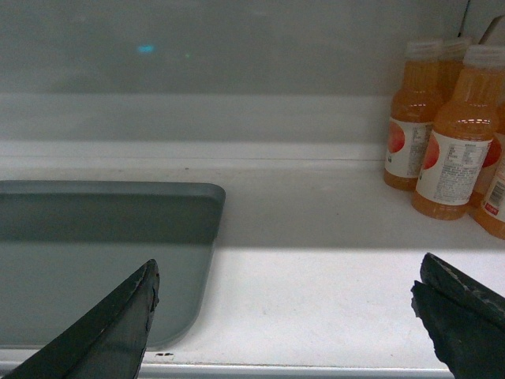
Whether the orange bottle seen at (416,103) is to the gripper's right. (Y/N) Y.
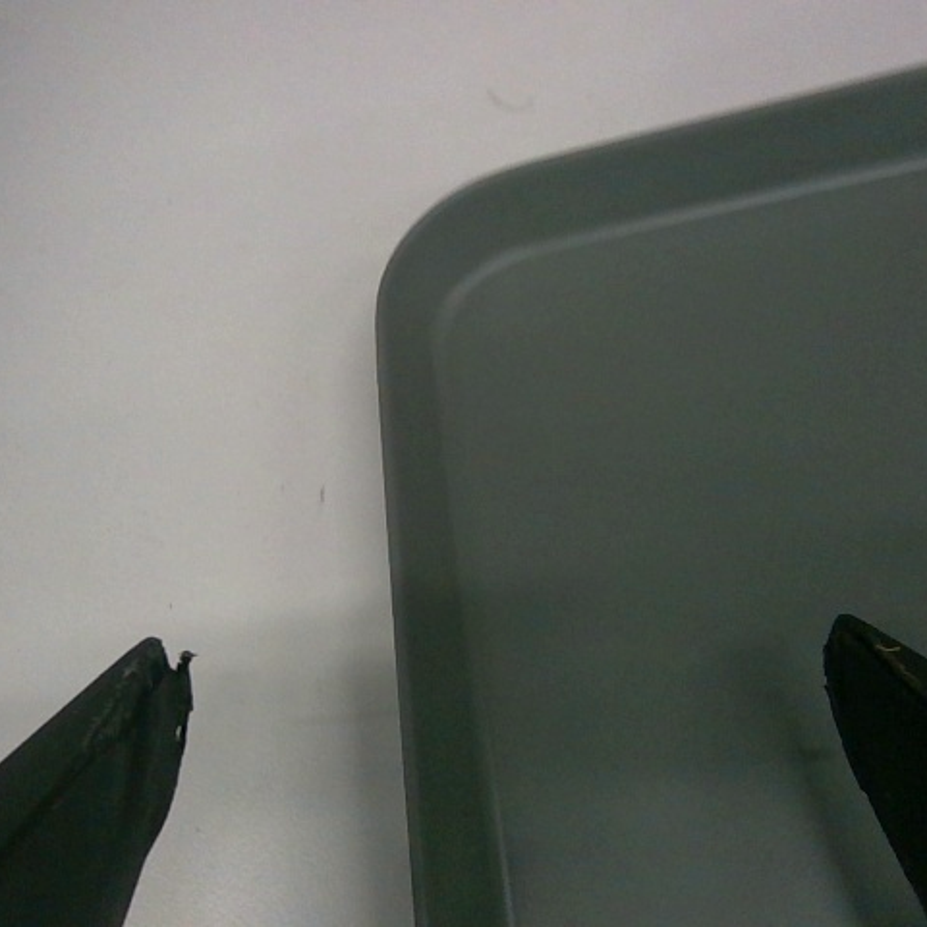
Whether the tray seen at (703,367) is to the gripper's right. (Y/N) Y.
